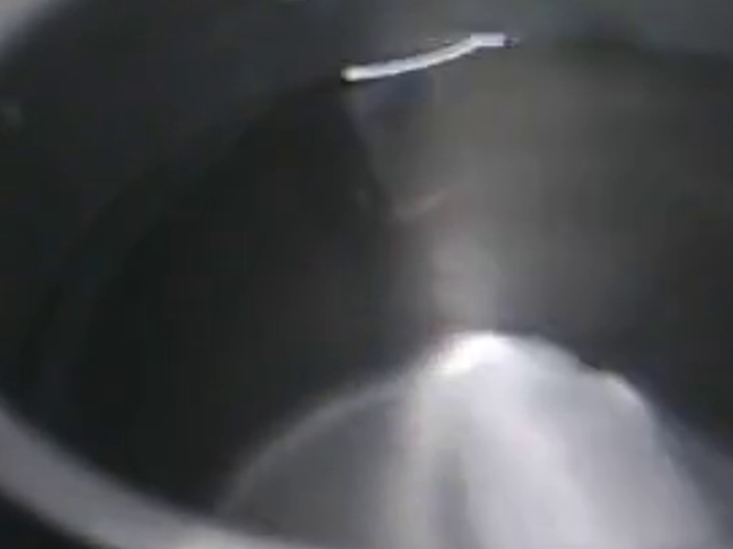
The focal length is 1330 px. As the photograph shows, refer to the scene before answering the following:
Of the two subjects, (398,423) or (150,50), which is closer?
(150,50)

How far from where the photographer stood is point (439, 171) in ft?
0.454

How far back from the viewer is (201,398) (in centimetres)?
13.5

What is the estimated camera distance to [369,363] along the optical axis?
0.144m

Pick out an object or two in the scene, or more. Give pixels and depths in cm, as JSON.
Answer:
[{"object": "cup", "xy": [688, 125], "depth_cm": 13.0}]

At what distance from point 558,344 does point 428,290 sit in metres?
0.015

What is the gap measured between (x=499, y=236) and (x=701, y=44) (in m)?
0.030

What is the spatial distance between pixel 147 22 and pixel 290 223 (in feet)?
0.089

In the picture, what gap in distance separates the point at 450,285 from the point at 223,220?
27 millimetres

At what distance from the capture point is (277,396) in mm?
141

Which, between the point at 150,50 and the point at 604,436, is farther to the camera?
the point at 604,436

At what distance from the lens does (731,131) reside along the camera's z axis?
0.419 feet

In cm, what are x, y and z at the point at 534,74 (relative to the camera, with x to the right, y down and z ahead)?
(1.7, -2.0, 13.3)

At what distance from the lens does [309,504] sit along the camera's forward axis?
13.8 centimetres

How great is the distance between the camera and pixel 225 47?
0.410 ft

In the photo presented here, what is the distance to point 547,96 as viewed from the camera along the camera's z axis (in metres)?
0.134

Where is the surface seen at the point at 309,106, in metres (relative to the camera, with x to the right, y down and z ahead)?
(-0.006, -0.017, 0.132)
